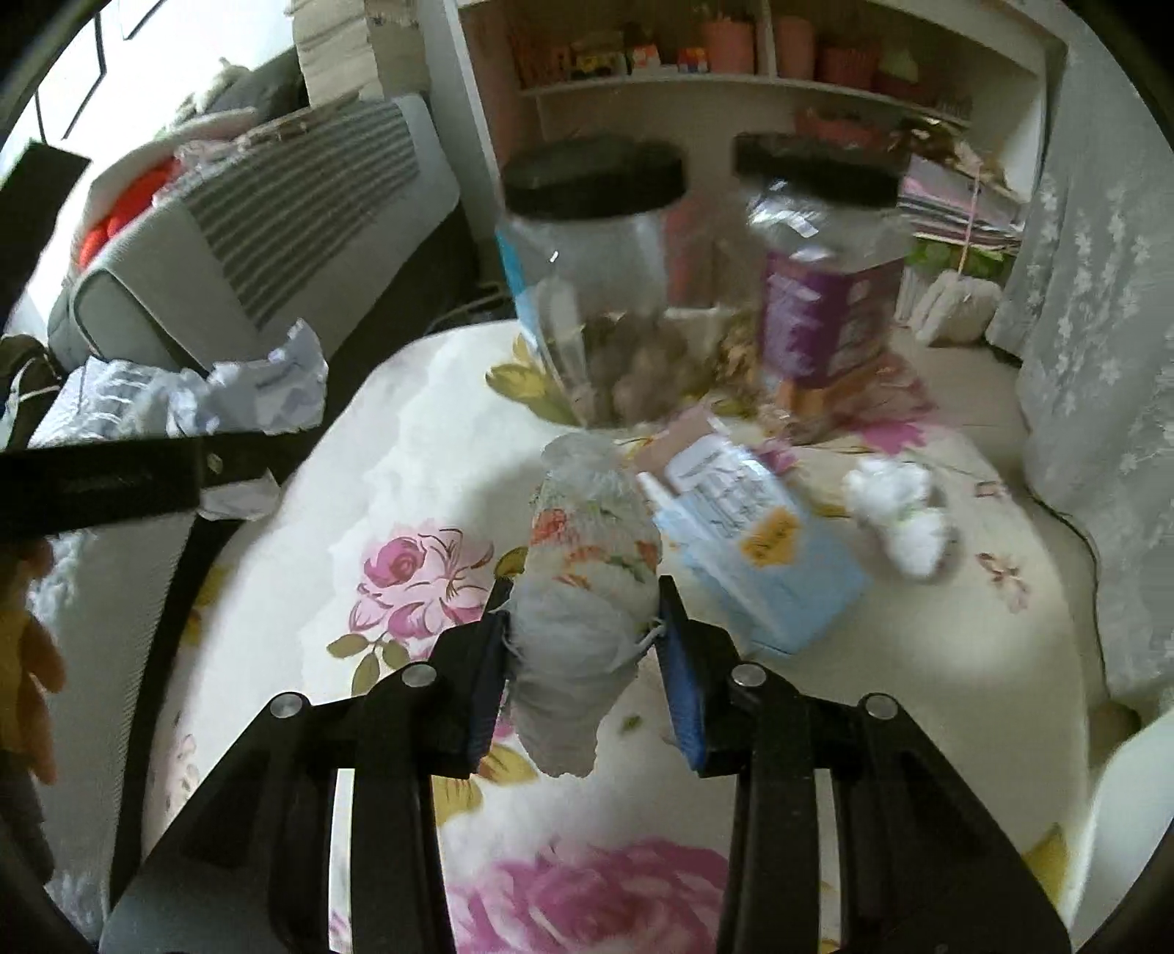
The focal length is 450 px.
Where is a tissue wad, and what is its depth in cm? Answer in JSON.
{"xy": [587, 581], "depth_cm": 10.2}
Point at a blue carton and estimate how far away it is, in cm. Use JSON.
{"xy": [759, 546], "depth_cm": 19.0}
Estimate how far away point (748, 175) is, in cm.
17.7
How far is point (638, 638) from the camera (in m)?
0.099
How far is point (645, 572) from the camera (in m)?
0.107
